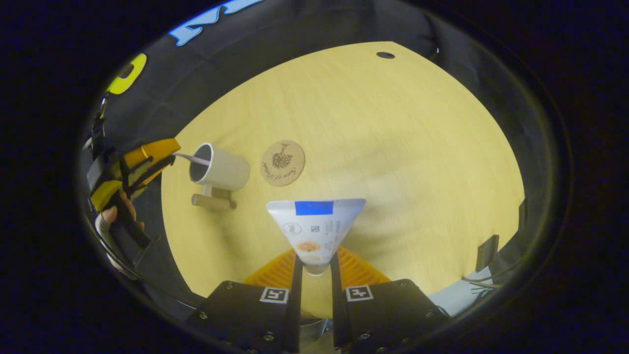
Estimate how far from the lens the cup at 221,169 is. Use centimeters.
~23.1 centimeters.
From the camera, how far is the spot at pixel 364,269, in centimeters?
~9.3 centimeters.
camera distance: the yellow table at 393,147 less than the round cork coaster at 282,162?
Yep.
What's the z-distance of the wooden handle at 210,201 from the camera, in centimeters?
~23.0 centimeters.
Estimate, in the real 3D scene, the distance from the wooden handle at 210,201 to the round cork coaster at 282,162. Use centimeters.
~15.6 centimeters.
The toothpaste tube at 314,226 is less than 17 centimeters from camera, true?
Yep.
